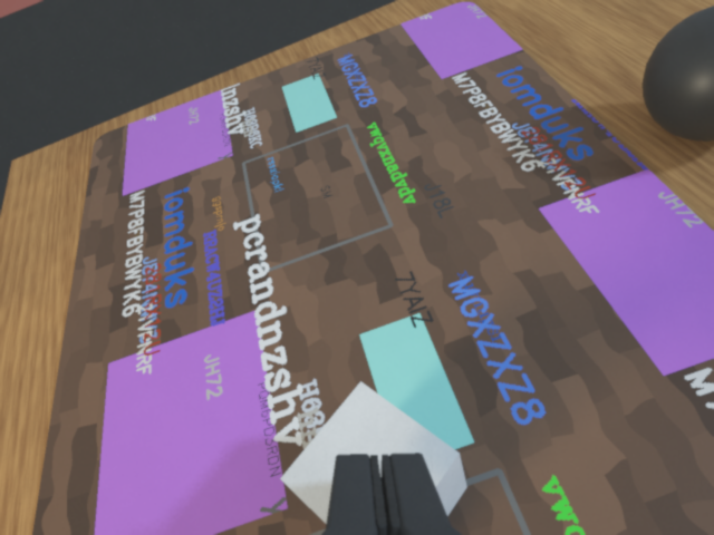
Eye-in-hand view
Prompt: Depth-wise, which is further back, the surface at column 94, row 463 or the block at column 372, row 435? Answer in a sentence.
Response: When the surface at column 94, row 463 and the block at column 372, row 435 are compared by camera distance, the farther is the surface at column 94, row 463.

Prompt: quick q: the surface at column 330, row 182 farther from cam than the surface at column 310, row 391?
Response: yes

Prompt: distance camera the surface at column 213, row 97
(Unit: centimeters) Roughly is fine. Answer in a sentence.
Response: Seen from the camera, the surface at column 213, row 97 lies at a depth of 37 cm.

Prompt: Need the closer of the surface at column 260, row 65 and the surface at column 468, row 354 to the camera. Answer in a sentence.
Response: Of the surface at column 260, row 65 and the surface at column 468, row 354, the one in front from the camera's view is the surface at column 468, row 354.

Prompt: Tell me the distance from the viewpoint to the surface at column 280, row 25. (Unit: centimeters) Roughly is fine. Answer in a sentence.
Response: From where the picture was taken, the surface at column 280, row 25 is about 254 cm away.

